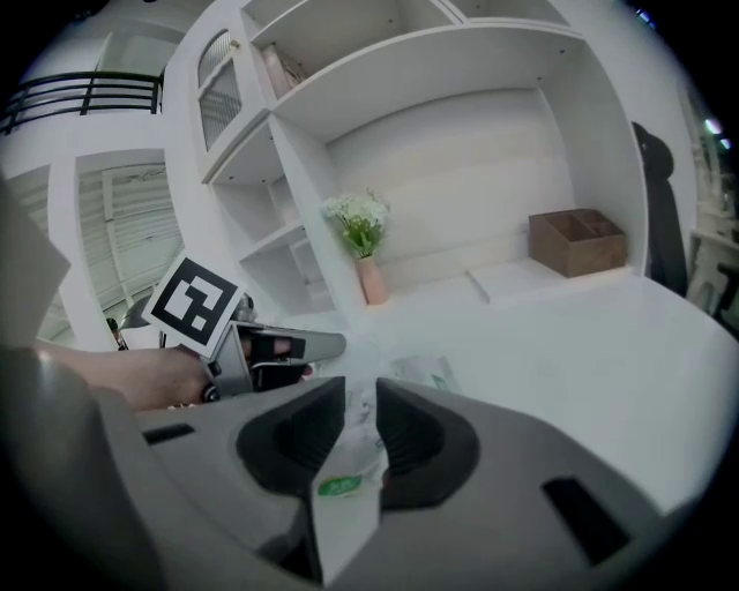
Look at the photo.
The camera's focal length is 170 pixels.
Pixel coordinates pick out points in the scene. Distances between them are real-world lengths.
the spot at pixel (423, 253) to the spot at pixel (480, 179) straight line = 25.8 cm.
lens-to-spot at pixel (255, 283) distance = 45.6 cm.
the spot at pixel (364, 230) → the spot at pixel (255, 173) length = 39.3 cm.
more distant: the spot at pixel (401, 148) or the spot at pixel (482, 391) = The spot at pixel (401, 148).
the spot at pixel (480, 179) distance from lens = 35.2 cm.
the spot at pixel (364, 230) or the spot at pixel (423, 253) in front = The spot at pixel (364, 230).
